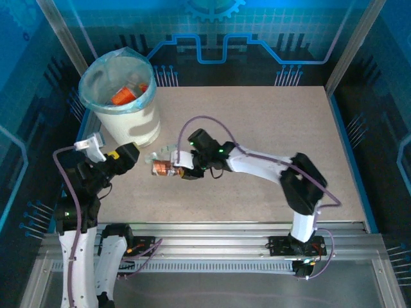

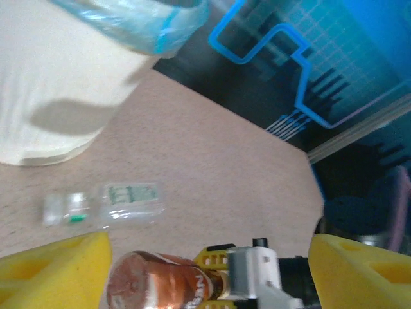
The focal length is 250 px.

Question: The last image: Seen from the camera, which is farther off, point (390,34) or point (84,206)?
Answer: Point (390,34).

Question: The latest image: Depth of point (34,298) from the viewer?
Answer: Roughly 5.5 cm.

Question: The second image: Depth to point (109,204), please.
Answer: Roughly 34.5 cm.

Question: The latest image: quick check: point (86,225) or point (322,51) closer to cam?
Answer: Point (86,225).

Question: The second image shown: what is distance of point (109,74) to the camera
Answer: Roughly 24.0 cm.

